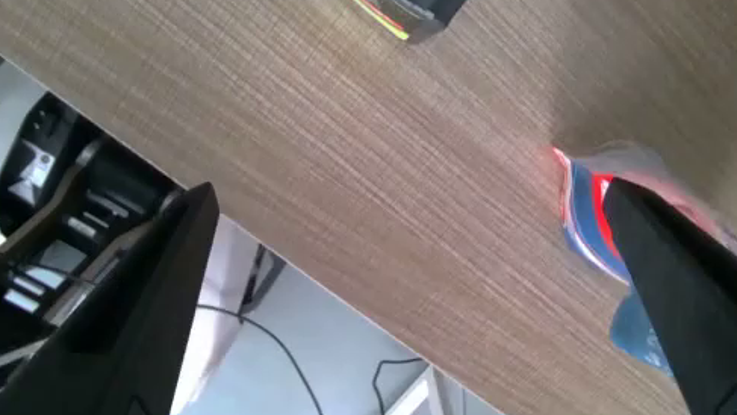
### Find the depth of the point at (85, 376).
6.9 cm.

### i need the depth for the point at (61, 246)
79.8 cm.

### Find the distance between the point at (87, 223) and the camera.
81.2 cm.

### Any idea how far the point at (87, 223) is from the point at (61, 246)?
5.3 cm.

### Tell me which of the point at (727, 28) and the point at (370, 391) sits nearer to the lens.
The point at (727, 28).

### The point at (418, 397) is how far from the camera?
120.2 cm.

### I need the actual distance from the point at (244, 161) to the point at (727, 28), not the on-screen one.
25.3 cm.

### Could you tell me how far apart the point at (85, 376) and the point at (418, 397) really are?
122.7 cm.

